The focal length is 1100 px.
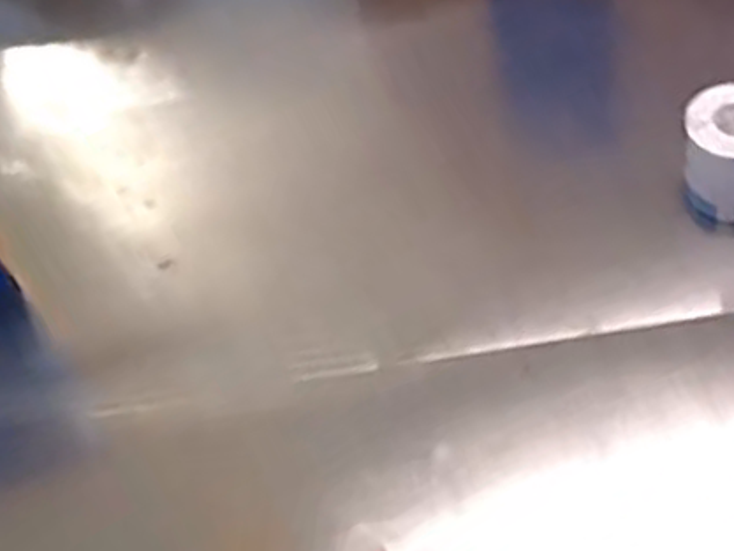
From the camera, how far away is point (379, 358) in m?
1.075

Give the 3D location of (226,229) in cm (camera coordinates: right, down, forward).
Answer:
(-14.6, -5.2, 121.7)

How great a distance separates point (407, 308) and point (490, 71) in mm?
657

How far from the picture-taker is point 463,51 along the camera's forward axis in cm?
164.3

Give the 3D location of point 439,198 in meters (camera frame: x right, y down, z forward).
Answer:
(0.085, -0.088, 1.237)

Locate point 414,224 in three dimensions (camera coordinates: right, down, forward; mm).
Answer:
(56, -57, 1206)

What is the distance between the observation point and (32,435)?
127.9 centimetres

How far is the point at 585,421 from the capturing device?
1026 mm

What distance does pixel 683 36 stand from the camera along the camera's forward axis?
4.699 ft

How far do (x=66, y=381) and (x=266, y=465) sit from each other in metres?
0.345

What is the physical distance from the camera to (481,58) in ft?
5.387

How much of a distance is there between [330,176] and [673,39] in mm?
550

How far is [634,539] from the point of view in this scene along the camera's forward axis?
0.974 m

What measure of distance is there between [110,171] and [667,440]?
74.4 centimetres

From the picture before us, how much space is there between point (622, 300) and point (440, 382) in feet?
0.721

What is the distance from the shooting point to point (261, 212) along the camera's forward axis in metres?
1.216

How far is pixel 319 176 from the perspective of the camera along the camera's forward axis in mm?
1225
